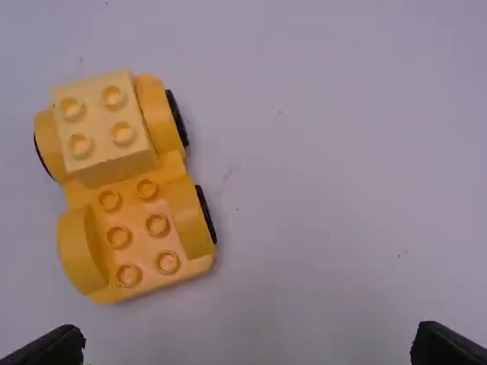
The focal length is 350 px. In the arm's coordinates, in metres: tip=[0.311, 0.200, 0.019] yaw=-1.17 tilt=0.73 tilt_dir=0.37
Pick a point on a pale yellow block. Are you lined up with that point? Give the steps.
Pale yellow block: at (105, 126)
Where the gripper would land if lowered vertically: (246, 334)
Offset right in the picture ≈ -0.054 m
Offset up in the picture ≈ 0.077 m
Picture right, in the arm's axes = (cos(yaw), sin(yaw)) = (cos(-1.17), sin(-1.17)) = (0.390, -0.921)
Picture up, in the arm's axes = (-sin(yaw), cos(yaw)) = (0.921, 0.390)
Move = offset right × picture right + offset up × picture up = -0.054 × (0.390, -0.921) + 0.077 × (0.921, 0.390) = (0.050, 0.080) m
Target = tip + move = (0.311, 0.200) + (0.050, 0.080) = (0.361, 0.280) m
Distance to move = √(0.050² + 0.080²) = 0.094 m
Lined up (within 0.02 m)? 0.094 ≥ 0.02, so no
